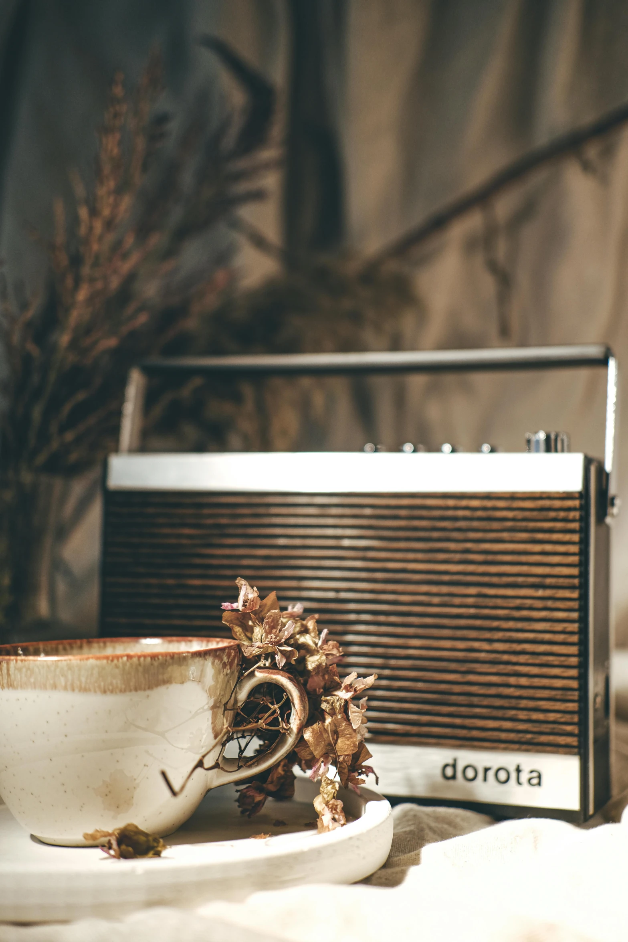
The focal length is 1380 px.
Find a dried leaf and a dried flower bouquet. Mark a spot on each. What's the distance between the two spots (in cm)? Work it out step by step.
Dried leaf: pixel (127, 842), depth ≈ 53.0 cm
Dried flower bouquet: pixel (326, 704), depth ≈ 57.6 cm
Gap across the image ≈ 8.9 cm
Depth gap = 57.6 − 53.0 = 4.6 cm
Distance = √(gap across the image² + depth gap²) = √(8.9² + 4.6²) = 10.0 cm
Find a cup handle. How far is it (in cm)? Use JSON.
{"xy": [282, 740], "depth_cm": 57.4}
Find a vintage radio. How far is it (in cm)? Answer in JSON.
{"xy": [399, 583], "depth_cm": 69.3}
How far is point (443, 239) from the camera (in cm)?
107.1
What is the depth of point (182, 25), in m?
1.080
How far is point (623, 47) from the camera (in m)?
1.021
